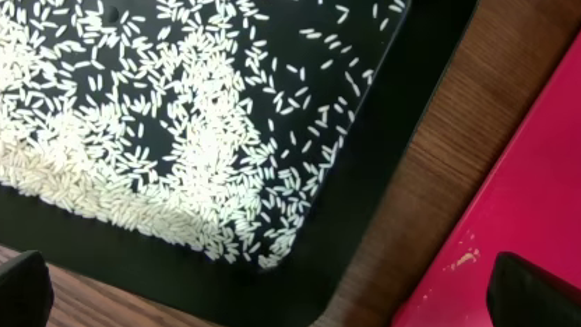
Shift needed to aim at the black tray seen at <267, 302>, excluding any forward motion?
left by 2 mm, down by 96 mm

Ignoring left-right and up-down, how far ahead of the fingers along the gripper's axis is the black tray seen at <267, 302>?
roughly 77 mm

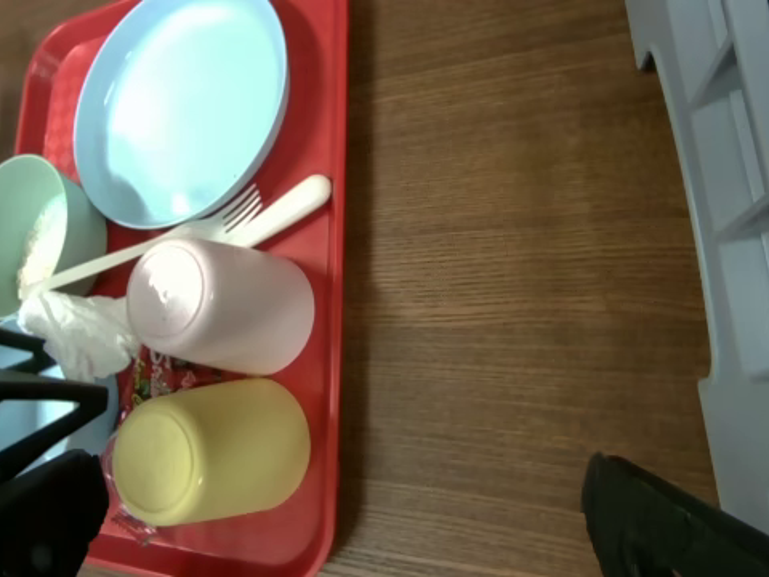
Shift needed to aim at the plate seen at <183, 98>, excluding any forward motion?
left by 119 mm, up by 40 mm

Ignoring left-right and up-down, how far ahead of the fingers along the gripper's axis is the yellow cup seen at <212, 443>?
roughly 108 mm

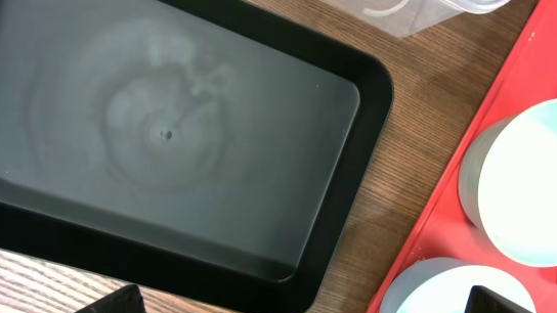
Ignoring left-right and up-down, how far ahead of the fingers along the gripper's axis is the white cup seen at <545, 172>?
roughly 180 mm

